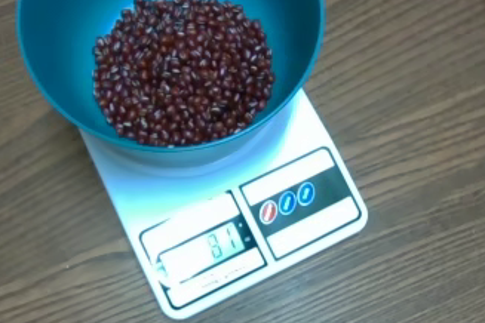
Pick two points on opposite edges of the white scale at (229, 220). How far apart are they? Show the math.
Actual size ≈ 15.2 cm
Edge pixels: (125, 230), (330, 137)
Apparent size = √((330 − 125)² + (230 − 137)²) = 225 px
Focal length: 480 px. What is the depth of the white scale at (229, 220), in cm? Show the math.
Distance = focal length × actual size ÷ apparent size = 480 × 15.2 ÷ 225 = 32.4 cm
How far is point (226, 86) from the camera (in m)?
0.314
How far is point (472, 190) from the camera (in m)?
0.352
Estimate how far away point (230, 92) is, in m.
0.313
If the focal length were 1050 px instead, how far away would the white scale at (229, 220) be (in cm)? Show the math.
Distance = focal length × actual size ÷ apparent size = 1050 × 15.2 ÷ 225 = 70.9 cm
